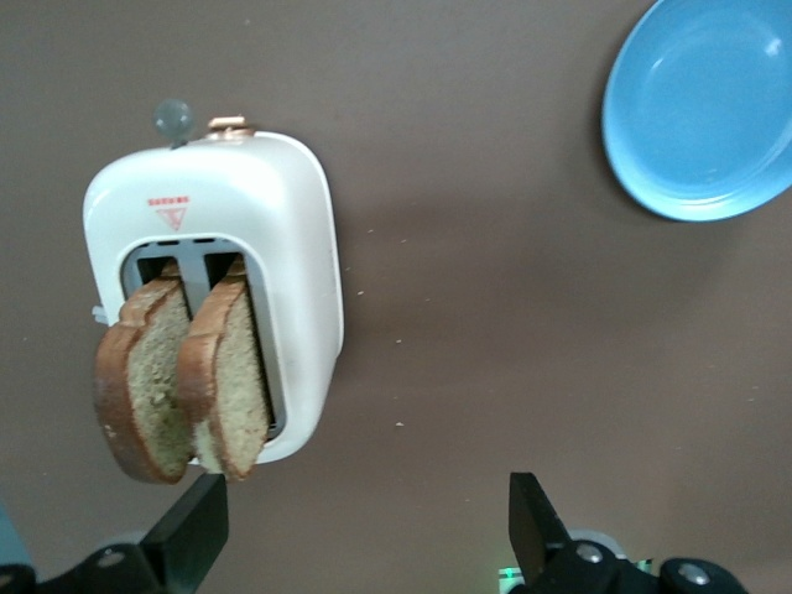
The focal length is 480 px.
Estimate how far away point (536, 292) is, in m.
0.474
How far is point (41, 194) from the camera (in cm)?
43.1
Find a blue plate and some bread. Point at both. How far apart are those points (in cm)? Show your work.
Blue plate: pixel (697, 110), depth ≈ 40.6 cm
Bread: pixel (141, 420), depth ≈ 25.3 cm
Difference across the image ≈ 45.2 cm
Depth difference = 40.6 - 25.3 = 15.3 cm
Straight-line distance = √(difference across the image² + depth difference²) = √(45.2² + 15.3²) = 47.7 cm
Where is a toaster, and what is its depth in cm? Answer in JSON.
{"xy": [243, 191], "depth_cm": 27.6}
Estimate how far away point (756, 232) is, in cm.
45.4
